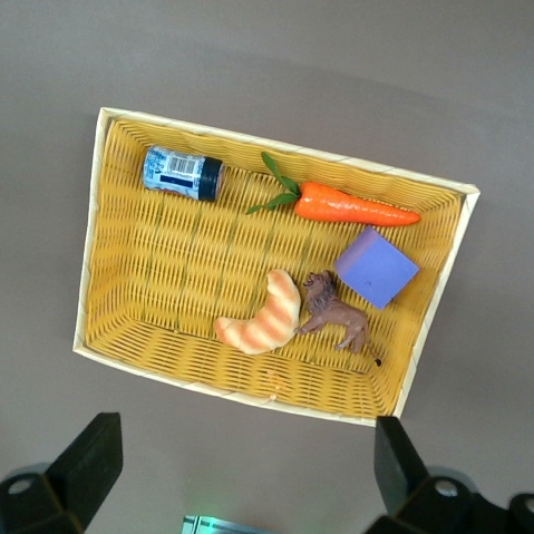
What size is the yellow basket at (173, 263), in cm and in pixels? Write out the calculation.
Actual span ~ 37.6 cm
Edge pixels: (88, 234), (435, 310)
Span in pixels = sqrt((435 - 88)**2 + (310 - 234)**2) = 355 px
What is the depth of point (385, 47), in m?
0.451
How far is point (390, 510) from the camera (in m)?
0.127
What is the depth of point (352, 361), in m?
0.540
